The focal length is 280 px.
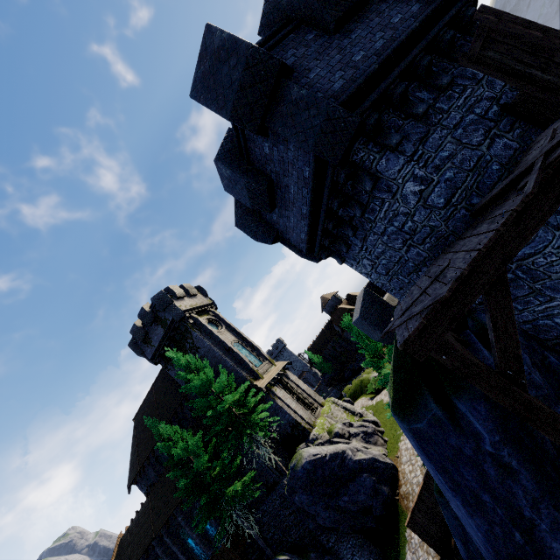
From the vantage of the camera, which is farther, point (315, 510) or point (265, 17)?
point (315, 510)

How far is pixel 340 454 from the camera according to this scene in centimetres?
1962

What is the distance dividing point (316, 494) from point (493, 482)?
17519 mm

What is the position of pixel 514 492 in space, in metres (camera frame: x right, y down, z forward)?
(4.03, 3.64, 4.80)

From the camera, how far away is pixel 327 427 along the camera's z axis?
2530 cm

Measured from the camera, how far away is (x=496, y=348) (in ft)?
12.1

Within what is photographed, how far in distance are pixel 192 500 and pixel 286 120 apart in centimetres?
2452

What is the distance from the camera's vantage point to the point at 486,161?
5.29 meters

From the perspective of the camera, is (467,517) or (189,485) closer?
(467,517)

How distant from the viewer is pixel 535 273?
16.7 feet

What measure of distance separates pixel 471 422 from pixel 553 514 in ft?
5.41

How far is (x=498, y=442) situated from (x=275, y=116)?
733cm

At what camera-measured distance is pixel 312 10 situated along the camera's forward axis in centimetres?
590

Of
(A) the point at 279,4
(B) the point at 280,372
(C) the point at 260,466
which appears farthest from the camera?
(B) the point at 280,372

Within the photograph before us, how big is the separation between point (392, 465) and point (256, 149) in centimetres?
2266

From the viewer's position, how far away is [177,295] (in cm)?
3008

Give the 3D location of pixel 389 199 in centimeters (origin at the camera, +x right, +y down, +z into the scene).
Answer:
(237, -175, 605)

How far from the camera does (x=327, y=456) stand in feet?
63.8

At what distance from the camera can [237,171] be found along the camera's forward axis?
7.75 m

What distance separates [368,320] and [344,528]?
1706 centimetres

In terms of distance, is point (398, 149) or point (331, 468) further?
point (331, 468)

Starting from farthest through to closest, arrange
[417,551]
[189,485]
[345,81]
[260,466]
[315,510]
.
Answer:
1. [260,466]
2. [189,485]
3. [315,510]
4. [417,551]
5. [345,81]

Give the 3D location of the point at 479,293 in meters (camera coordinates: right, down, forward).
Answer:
(2.62, 0.18, 3.67)
